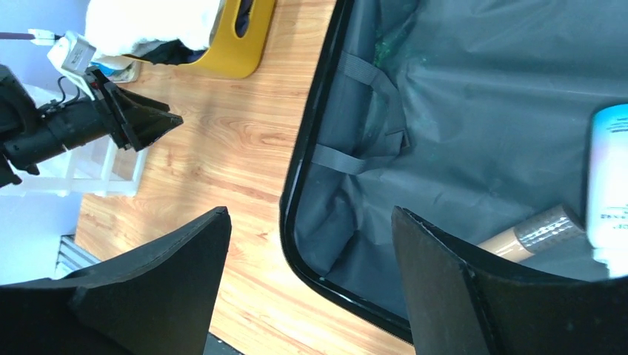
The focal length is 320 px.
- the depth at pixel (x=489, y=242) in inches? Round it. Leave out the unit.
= 13
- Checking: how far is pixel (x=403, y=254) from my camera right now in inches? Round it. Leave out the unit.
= 5
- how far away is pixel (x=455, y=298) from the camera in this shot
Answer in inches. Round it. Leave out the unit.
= 3
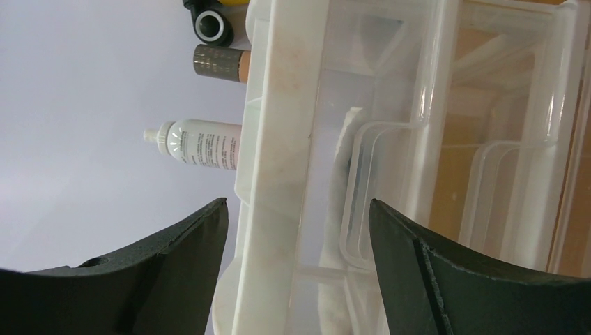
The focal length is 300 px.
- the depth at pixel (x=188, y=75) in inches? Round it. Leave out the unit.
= 21
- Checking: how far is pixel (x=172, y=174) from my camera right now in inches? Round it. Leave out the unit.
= 22
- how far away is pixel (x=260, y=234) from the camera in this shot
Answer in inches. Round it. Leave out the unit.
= 6
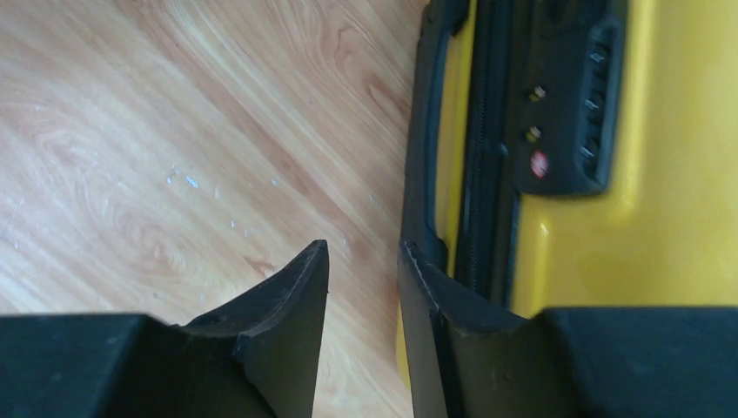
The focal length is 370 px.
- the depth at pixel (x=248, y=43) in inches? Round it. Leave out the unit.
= 10
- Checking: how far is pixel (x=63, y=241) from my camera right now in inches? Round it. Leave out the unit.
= 9
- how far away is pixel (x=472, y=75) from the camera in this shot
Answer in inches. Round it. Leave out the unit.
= 8
